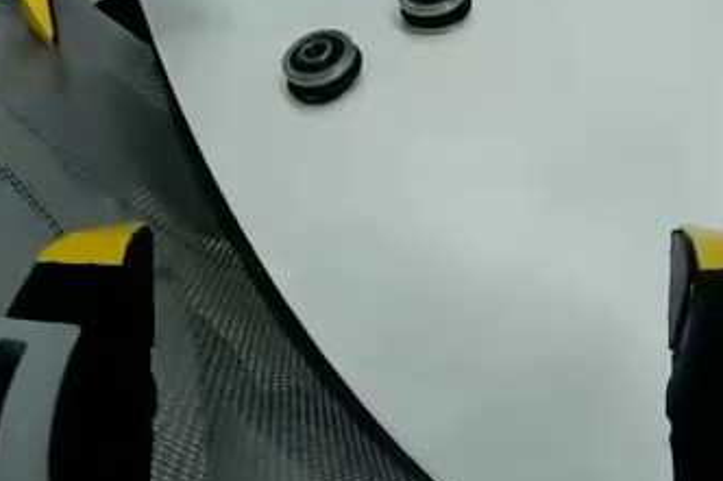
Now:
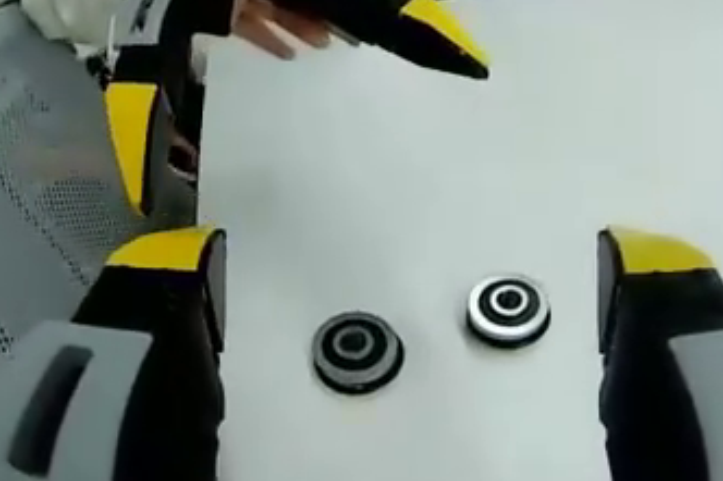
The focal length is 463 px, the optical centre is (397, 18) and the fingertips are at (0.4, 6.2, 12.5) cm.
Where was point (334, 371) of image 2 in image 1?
[304, 77]
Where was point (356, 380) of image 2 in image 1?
[326, 79]
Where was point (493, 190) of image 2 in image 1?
out of view
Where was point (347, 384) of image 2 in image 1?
[318, 86]
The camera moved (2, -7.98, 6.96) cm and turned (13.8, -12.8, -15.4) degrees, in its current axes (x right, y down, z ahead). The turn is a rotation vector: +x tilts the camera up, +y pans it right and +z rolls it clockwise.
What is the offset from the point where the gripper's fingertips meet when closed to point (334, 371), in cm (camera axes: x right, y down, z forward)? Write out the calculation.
In image 1: (304, 77)
Lens distortion: too large to triangulate
Depth ≈ 16.3 cm
Right of the camera ≈ -2.9 cm
Down from the camera ≈ 15.9 cm
Offset = (right, down, depth) - fingertips = (-2.9, 15.9, 16.3) - (0.4, 6.2, 12.5) = (-3.3, 9.7, 3.8) cm
Between the fingers? no
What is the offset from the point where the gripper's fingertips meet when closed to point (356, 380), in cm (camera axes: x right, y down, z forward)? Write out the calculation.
In image 1: (326, 79)
Lens distortion: too large to triangulate
Depth ≈ 15.9 cm
Right of the camera ≈ -1.8 cm
Down from the camera ≈ 16.1 cm
Offset = (right, down, depth) - fingertips = (-1.8, 16.1, 15.9) - (0.4, 6.2, 12.5) = (-2.2, 9.9, 3.4) cm
Between the fingers? no
